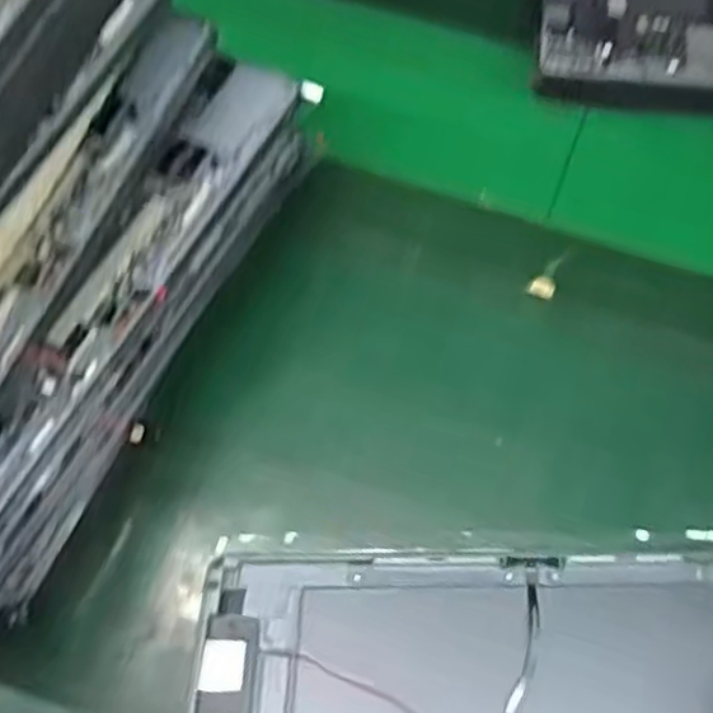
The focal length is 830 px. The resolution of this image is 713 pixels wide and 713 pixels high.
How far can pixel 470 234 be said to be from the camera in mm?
446

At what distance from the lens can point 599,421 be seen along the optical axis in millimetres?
400

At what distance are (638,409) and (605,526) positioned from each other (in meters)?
0.062

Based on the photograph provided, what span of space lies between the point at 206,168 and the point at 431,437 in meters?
0.162

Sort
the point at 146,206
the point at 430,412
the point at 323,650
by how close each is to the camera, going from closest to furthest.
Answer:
the point at 323,650 < the point at 146,206 < the point at 430,412

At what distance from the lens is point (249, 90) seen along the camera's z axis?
398 mm

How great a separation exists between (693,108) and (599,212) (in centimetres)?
8.7

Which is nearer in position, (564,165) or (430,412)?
(430,412)

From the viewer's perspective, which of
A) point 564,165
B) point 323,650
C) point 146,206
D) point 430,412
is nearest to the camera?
point 323,650

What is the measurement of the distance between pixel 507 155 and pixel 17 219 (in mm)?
262

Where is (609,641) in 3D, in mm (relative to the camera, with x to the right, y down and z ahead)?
(103, 112, 327)

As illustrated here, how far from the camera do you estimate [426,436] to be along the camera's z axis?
1.339 feet

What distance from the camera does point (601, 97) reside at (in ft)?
1.544

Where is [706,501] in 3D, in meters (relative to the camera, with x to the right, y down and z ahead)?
(0.168, 0.068, 0.379)

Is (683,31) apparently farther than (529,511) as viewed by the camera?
Yes

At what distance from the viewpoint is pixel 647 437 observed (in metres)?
0.394

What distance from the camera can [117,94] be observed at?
361mm

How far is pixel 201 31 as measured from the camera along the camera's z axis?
1.223 feet

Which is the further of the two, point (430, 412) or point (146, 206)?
point (430, 412)

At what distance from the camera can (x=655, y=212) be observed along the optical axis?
453 millimetres

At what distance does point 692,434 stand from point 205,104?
11.08 inches

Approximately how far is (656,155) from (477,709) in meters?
0.315

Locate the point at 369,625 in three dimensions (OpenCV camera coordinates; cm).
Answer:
(0.8, 10.4, 33.5)
